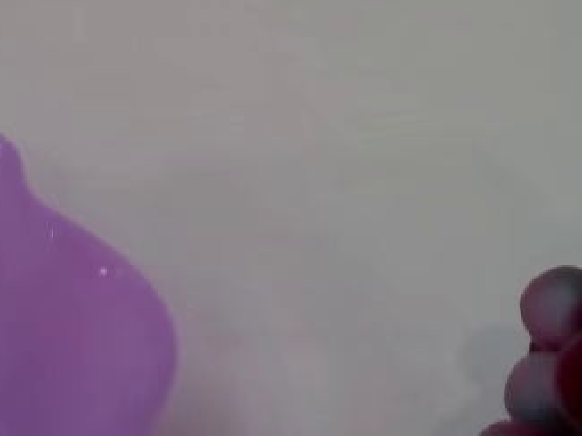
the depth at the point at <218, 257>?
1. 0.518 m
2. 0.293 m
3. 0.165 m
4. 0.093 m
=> 2.
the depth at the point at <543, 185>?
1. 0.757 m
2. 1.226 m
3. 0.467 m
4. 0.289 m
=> 4.
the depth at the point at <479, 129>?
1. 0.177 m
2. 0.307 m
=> 2.
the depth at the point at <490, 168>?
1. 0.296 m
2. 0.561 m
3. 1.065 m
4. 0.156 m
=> 1.
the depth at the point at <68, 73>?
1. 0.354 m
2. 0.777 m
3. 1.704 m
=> 1.
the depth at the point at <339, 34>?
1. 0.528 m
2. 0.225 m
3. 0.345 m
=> 3.
